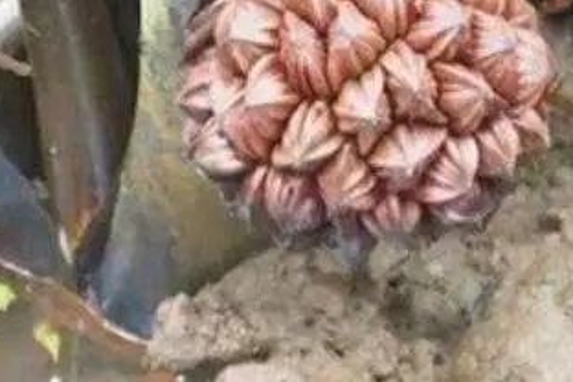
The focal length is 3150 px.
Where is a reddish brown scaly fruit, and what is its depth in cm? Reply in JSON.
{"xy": [373, 94], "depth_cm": 236.8}
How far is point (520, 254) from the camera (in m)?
2.820
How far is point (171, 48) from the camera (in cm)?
274.8
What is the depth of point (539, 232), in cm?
285.1
